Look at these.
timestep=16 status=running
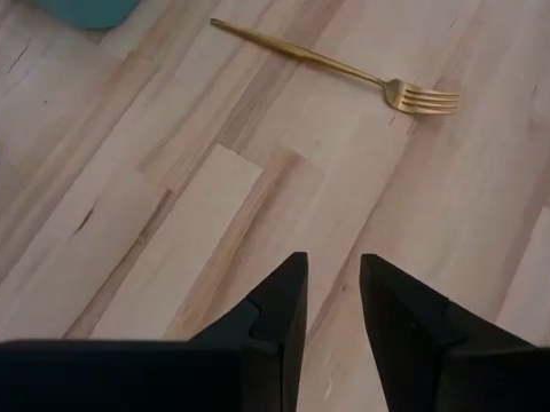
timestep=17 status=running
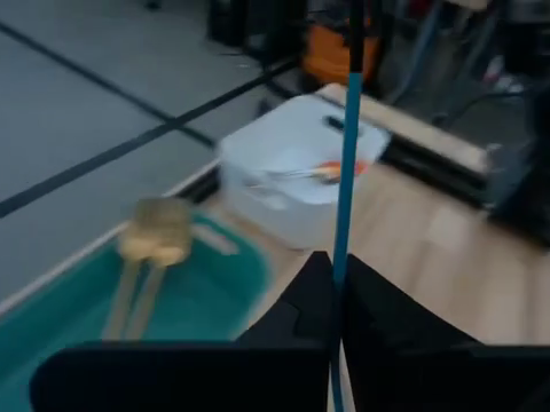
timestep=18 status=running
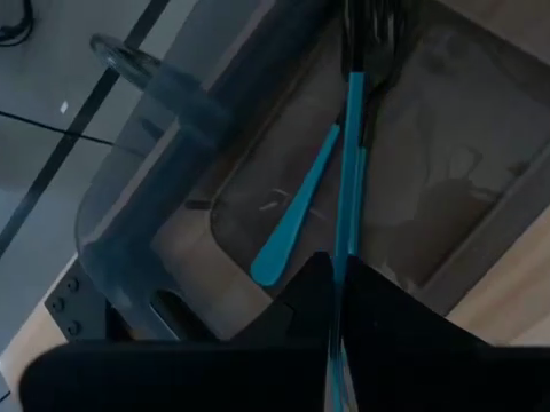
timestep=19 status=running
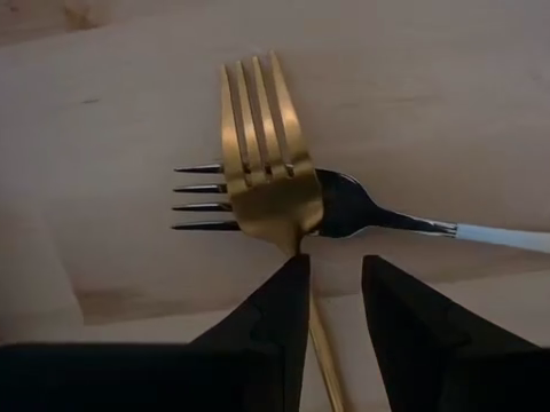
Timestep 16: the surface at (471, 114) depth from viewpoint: 32.3 cm
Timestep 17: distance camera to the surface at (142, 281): 32.8 cm
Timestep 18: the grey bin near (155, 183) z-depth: 21.6 cm
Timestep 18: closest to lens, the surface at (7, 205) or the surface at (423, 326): the surface at (423, 326)
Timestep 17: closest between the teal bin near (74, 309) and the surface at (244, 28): the teal bin near (74, 309)
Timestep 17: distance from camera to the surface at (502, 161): 56.9 cm
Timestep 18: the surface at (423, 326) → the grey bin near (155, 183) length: 18.3 cm
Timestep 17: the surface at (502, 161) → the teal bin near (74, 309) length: 60.8 cm
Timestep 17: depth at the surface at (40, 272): 127.4 cm
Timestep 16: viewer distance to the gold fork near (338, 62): 31.2 cm
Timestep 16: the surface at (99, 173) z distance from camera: 28.6 cm
